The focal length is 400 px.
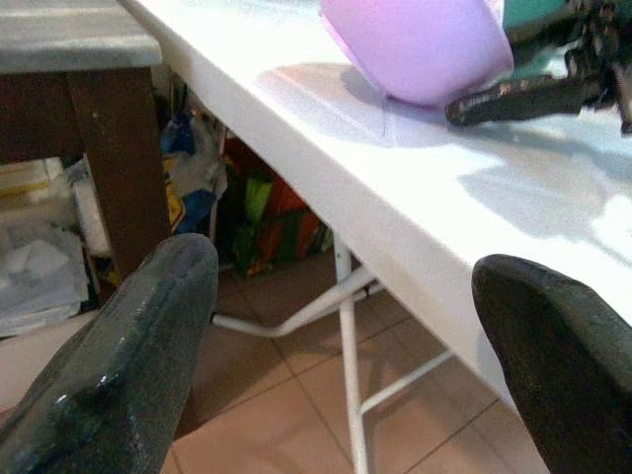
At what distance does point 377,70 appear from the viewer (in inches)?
8.83

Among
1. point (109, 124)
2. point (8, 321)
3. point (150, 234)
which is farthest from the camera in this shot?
point (8, 321)

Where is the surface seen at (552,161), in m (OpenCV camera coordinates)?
(0.117, -0.038, 0.201)

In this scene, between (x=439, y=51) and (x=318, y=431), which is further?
(x=318, y=431)

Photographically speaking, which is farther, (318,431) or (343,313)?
(318,431)

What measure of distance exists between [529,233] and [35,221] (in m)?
0.861

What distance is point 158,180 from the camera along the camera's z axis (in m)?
0.376

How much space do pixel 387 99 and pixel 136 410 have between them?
0.234m

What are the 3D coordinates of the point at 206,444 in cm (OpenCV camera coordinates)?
(-21.6, 39.2, 74.5)

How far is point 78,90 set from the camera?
29.9 cm

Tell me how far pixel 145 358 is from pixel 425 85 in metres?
0.204

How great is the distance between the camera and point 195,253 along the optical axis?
8.5 cm

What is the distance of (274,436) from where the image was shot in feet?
2.535

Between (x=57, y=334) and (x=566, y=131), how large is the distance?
756 millimetres

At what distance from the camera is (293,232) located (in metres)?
0.951

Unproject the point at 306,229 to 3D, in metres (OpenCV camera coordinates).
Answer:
(-0.036, -0.015, 0.963)

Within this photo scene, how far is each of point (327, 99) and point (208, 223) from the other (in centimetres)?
68.6

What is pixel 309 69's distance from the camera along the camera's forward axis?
0.938ft

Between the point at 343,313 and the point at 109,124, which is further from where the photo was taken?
the point at 343,313

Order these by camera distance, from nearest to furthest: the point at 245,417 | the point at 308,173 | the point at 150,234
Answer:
the point at 308,173 < the point at 150,234 < the point at 245,417

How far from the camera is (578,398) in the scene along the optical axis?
6.4 cm

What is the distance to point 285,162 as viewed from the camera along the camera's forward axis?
0.241 m

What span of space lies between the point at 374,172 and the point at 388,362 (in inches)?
32.24
